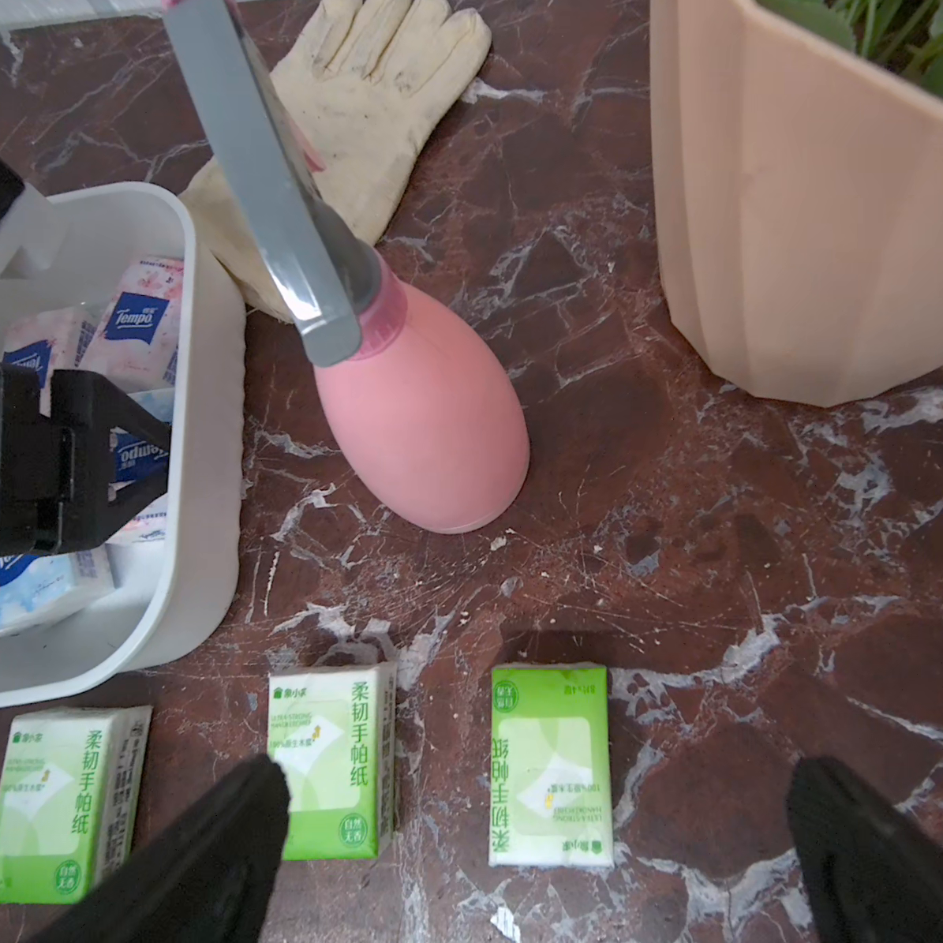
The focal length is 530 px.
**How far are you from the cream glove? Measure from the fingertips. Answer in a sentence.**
That's about 433mm.

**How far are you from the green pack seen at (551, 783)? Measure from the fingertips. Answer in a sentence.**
That's about 148mm.

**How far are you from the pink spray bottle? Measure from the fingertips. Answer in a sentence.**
That's about 122mm.

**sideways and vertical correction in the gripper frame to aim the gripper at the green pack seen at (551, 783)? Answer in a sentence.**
Go 5mm right and 122mm down.

